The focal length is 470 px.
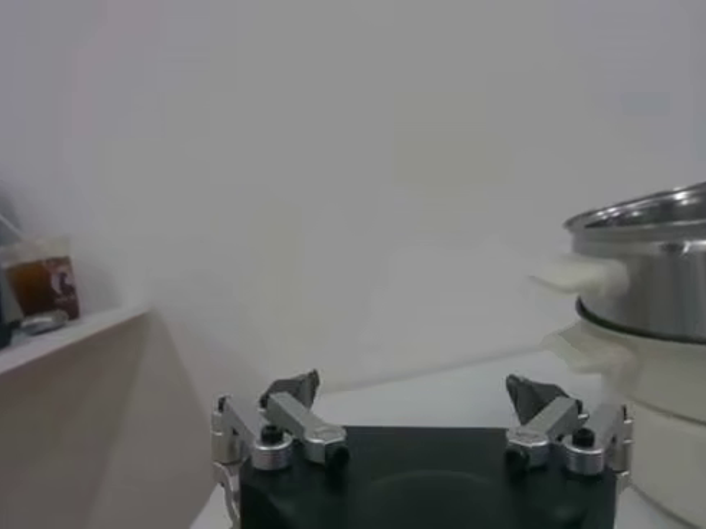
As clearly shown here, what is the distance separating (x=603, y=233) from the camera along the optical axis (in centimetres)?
31.1

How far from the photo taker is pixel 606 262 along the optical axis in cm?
30.6

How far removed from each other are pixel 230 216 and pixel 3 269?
0.315m

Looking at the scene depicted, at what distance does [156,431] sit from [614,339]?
760mm

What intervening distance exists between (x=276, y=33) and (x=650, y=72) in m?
0.552

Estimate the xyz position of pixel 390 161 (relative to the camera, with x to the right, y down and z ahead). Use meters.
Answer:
(0.058, -0.155, 0.714)

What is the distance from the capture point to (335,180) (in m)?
0.730

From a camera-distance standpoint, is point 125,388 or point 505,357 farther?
point 125,388

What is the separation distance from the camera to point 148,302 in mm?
799

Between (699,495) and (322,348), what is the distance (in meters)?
0.548

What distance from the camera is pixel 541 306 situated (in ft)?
2.295

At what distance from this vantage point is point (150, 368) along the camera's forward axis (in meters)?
0.812

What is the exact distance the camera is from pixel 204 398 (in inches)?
31.56

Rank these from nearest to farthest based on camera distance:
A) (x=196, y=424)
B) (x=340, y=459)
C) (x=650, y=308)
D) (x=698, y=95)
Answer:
(x=340, y=459) → (x=650, y=308) → (x=698, y=95) → (x=196, y=424)

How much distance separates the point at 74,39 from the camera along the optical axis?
2.528ft

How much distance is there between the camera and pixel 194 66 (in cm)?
74.6

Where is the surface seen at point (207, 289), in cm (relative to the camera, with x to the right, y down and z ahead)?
(-23.0, 4.0, 78.0)

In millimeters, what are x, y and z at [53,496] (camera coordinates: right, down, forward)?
(-520, 406, 870)

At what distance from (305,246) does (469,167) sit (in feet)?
0.913

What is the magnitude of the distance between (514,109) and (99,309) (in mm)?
730

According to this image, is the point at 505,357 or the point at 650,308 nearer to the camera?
the point at 650,308

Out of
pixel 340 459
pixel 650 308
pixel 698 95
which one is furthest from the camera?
pixel 698 95
